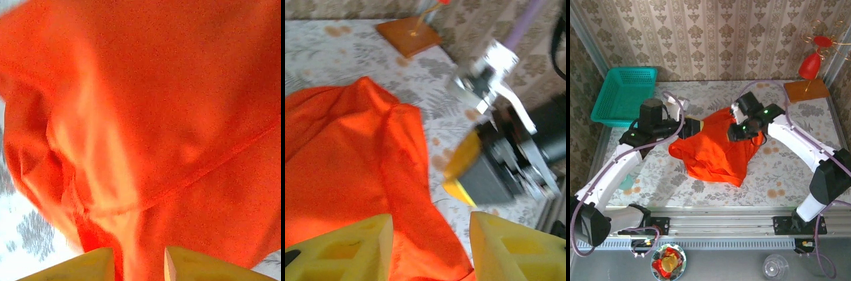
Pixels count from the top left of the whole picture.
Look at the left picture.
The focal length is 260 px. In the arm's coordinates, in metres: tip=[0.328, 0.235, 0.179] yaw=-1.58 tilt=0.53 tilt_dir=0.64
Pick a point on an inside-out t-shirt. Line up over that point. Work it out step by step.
Inside-out t-shirt: at (201, 133)
Where the gripper would land: (186, 203)
Error right in the picture ≈ 0.012 m
Error up in the picture ≈ 0.052 m
Picture right, in the arm's axes = (cos(yaw), sin(yaw)) = (cos(-1.58), sin(-1.58)) = (-0.009, -1.000)
Picture up, in the arm's axes = (-sin(yaw), cos(yaw)) = (1.000, -0.009)
Move = error right × picture right + error up × picture up = 0.012 × (-0.009, -1.000) + 0.052 × (1.000, -0.009) = (0.052, -0.012) m
Goal = tip + move = (0.328, 0.235) + (0.052, -0.012) = (0.380, 0.223) m
Length of the move = √(0.052² + (-0.012)²) = 0.053 m
Lined up before moving (within 0.02 m)? 0.053 ≥ 0.02, so no
